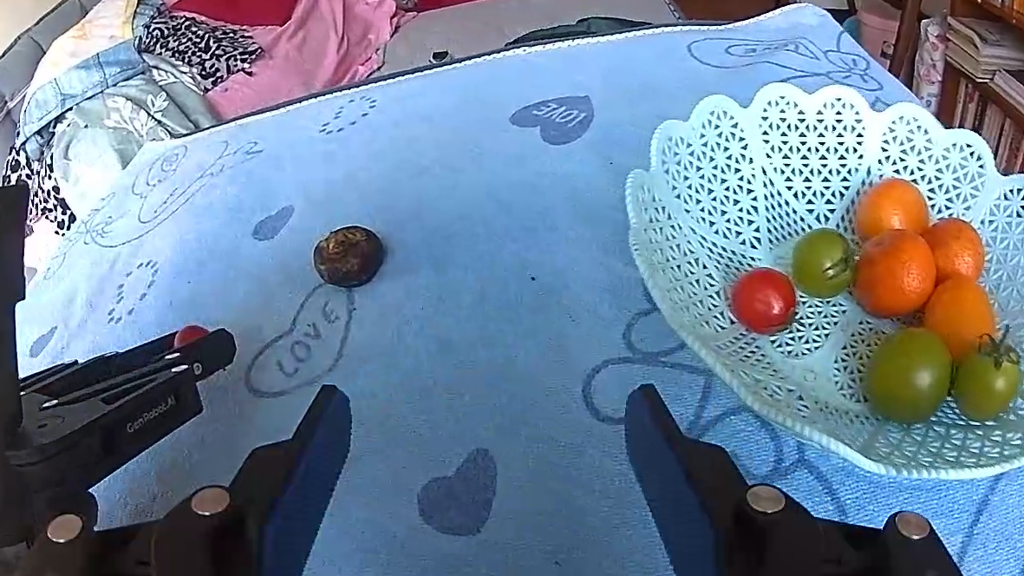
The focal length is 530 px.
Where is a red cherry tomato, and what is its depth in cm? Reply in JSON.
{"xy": [760, 297], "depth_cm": 18.8}
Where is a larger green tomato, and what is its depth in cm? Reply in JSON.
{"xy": [910, 367], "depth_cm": 13.7}
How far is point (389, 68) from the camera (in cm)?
166.0
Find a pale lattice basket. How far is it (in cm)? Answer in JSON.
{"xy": [737, 183], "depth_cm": 23.9}
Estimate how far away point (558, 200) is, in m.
0.304
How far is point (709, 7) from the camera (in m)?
2.707
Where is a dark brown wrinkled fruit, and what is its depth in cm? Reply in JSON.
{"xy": [351, 253], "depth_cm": 28.9}
